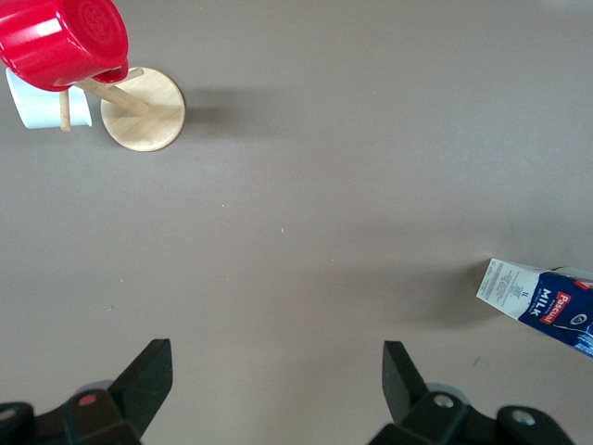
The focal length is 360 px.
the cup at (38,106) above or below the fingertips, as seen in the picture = above
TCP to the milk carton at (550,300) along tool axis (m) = 0.29
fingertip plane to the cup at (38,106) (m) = 0.24
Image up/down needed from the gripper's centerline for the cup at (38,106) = up
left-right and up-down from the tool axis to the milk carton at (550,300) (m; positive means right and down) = (0.34, 0.06)
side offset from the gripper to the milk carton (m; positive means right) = 0.34
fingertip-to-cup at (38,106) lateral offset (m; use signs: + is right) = -0.28
